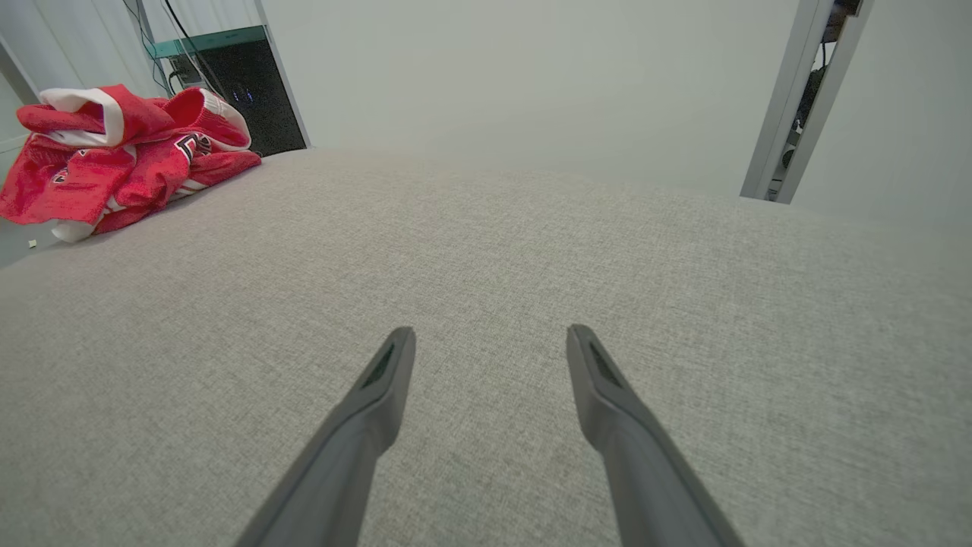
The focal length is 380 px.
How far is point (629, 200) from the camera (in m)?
0.29
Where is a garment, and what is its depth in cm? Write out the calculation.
Position in the image: (121, 147)
Endpoints: (124, 86), (132, 223)
Apparent size = sqrt((132 - 124)**2 + (223 - 86)**2) = 137 px
Real size ~ 12.1 cm
Depth = focal length * real size / apparent size = 380 * 12.1 / 137 = 33.6 cm
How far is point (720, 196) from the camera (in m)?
0.30
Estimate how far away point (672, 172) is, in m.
0.56
